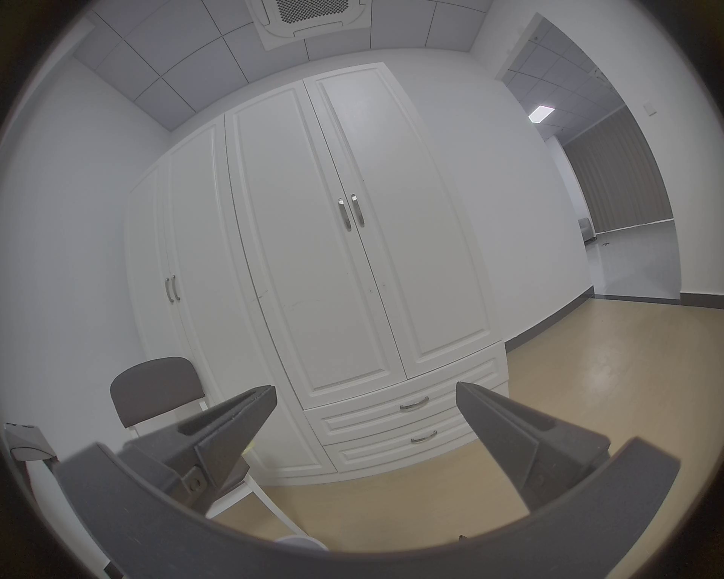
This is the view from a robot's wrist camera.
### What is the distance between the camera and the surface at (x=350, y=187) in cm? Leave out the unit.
61.5

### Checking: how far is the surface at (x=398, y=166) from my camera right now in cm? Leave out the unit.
61.3

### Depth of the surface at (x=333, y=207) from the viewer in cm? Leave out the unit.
61.7

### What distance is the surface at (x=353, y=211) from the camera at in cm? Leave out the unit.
61.6

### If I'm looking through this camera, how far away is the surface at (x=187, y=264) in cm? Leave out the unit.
61.4

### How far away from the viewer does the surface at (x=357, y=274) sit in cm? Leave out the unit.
62.7

